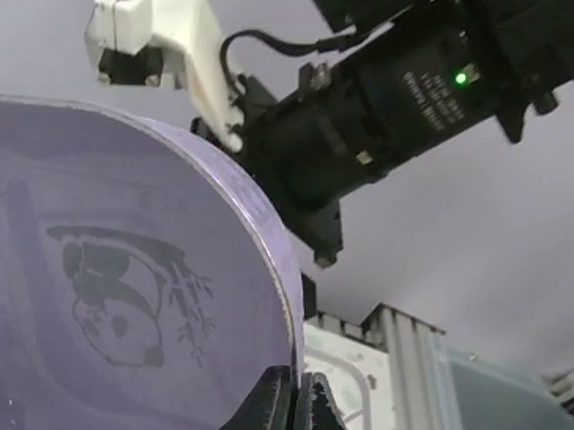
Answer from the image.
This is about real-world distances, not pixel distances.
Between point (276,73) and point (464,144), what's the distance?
Approximately 18.2 centimetres
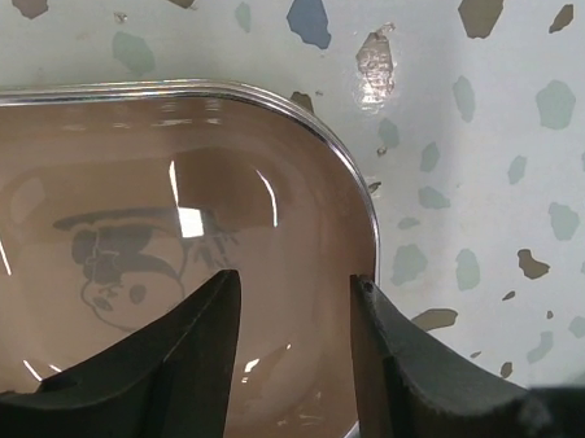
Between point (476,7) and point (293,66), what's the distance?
Approximately 6.3 centimetres
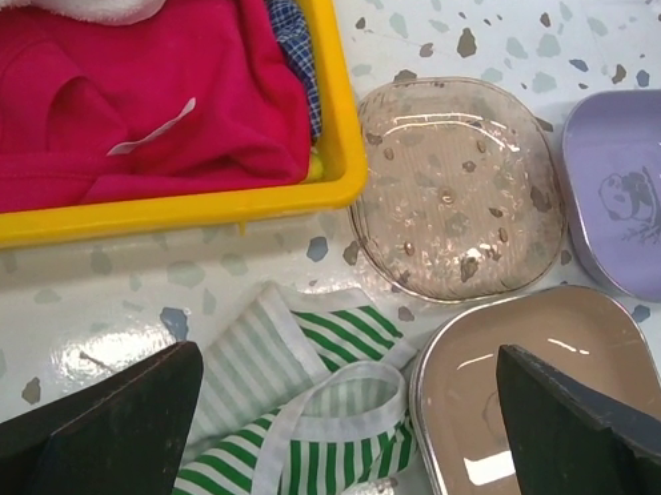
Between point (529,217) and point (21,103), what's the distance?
Approximately 28.6 centimetres
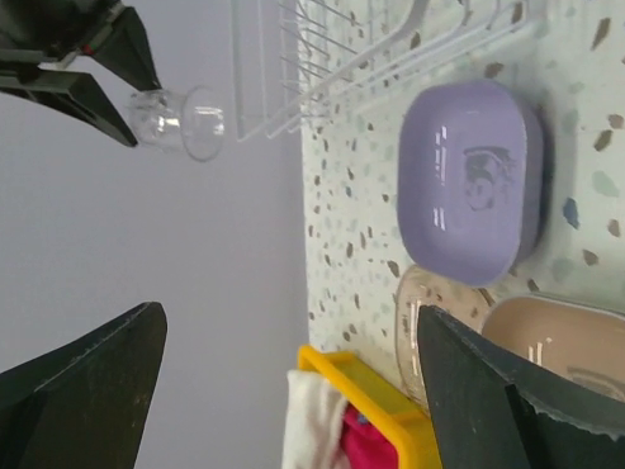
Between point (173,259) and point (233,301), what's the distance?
Approximately 10.9 centimetres
